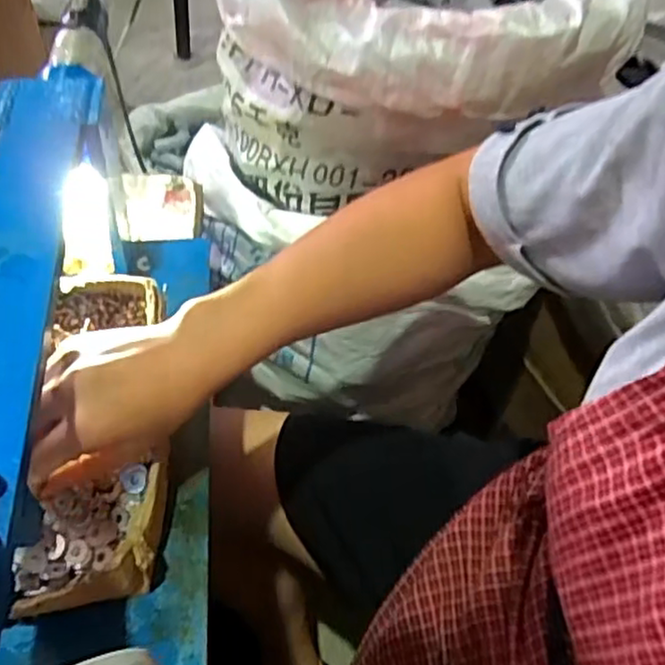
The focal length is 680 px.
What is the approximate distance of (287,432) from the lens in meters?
0.67

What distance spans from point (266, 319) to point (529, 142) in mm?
181

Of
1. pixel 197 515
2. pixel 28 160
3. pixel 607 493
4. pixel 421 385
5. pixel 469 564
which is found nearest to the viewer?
pixel 607 493

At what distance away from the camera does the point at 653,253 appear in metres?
0.32

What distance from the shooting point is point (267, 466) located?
2.152 feet

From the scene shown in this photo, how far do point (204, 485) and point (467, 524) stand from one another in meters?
0.21

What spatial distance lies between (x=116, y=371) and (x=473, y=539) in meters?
0.31

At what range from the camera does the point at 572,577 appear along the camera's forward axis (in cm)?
34.5

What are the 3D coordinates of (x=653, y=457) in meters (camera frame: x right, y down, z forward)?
(0.124, 0.048, 0.288)

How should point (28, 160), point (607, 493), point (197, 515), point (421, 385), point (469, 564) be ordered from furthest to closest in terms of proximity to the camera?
point (421, 385), point (469, 564), point (197, 515), point (28, 160), point (607, 493)

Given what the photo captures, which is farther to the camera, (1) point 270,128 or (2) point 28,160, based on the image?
(1) point 270,128

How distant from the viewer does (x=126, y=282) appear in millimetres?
490

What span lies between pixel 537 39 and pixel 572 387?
555 mm

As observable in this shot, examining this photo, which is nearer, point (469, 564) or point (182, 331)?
point (182, 331)

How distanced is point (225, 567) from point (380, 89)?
1.859ft

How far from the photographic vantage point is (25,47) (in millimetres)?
1013

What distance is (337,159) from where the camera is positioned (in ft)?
1.92

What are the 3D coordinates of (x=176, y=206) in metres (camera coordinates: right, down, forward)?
(-0.149, -0.120, 0.626)

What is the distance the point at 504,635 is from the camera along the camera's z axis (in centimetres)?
47.0

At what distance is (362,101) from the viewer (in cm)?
50.4

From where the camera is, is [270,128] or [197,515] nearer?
[197,515]

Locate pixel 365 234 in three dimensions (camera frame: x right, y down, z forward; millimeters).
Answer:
(18, -61, 424)

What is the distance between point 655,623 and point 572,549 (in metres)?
0.06
